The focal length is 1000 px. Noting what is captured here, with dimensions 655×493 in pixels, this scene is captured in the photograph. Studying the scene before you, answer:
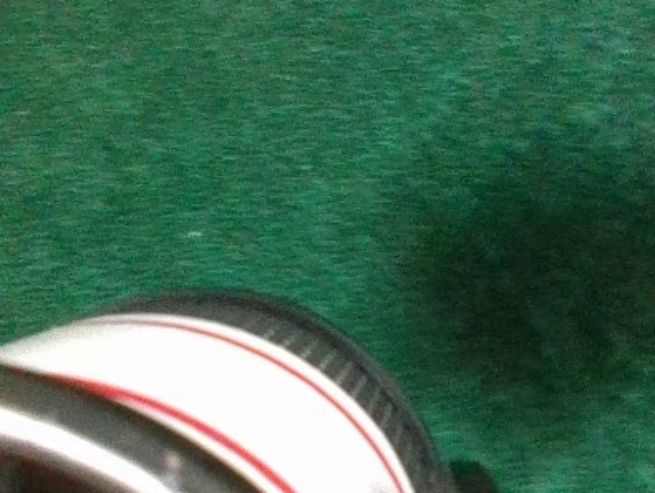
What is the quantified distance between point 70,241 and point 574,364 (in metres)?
0.169

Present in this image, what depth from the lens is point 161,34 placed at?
33.3cm

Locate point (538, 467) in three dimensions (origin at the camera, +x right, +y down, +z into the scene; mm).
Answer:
(68, 71, 319)

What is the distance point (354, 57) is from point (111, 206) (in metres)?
0.093

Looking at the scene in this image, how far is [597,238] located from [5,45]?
0.202 meters

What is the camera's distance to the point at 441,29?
0.324 metres

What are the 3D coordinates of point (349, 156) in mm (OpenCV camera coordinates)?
(7, -29, 326)

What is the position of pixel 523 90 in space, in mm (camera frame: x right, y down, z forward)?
(62, -49, 321)

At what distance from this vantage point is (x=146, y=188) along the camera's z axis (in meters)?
0.333

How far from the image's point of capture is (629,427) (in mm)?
317

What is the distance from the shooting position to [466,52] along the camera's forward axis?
32.3cm

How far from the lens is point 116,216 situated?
333 millimetres

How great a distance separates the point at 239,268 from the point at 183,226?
0.023m

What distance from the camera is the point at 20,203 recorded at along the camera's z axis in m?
0.336

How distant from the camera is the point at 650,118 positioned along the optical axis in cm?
31.7

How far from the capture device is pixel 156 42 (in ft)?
1.091

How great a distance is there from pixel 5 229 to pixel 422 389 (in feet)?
0.481

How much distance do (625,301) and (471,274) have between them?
0.162 feet
